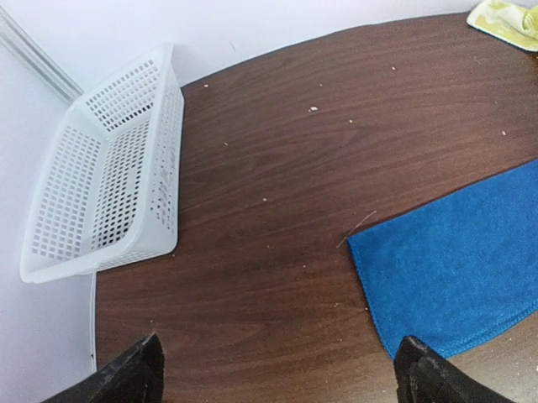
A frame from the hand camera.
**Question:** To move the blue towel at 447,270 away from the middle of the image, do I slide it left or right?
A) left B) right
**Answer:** B

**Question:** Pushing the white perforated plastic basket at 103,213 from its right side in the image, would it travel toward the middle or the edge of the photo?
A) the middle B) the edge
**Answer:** B

